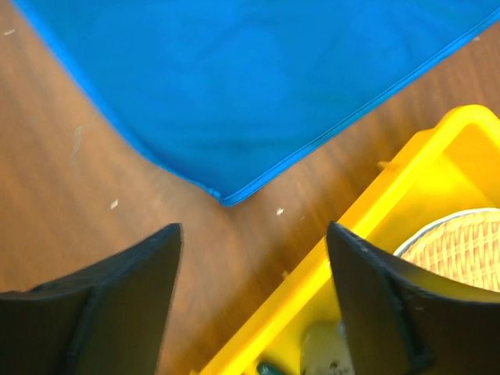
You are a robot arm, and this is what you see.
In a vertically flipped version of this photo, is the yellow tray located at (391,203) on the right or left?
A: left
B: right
B
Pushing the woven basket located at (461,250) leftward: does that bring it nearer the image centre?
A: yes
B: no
A
